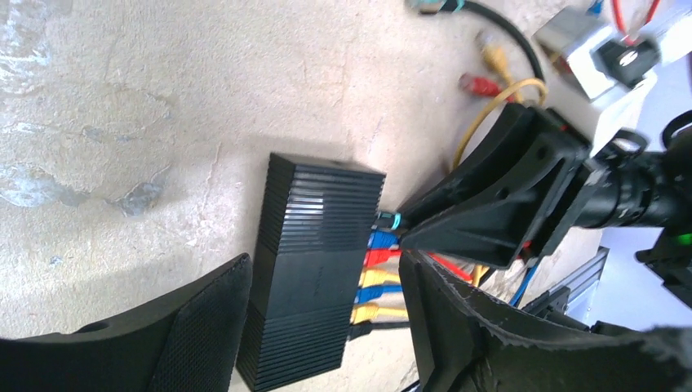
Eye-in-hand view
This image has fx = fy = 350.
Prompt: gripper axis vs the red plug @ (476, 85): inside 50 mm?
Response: no

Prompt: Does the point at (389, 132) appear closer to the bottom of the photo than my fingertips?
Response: No.

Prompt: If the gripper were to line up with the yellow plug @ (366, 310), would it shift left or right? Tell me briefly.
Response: Right, that's it.

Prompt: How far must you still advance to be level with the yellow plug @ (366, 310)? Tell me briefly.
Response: Approximately 32 mm.

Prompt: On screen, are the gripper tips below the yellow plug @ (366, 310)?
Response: No.

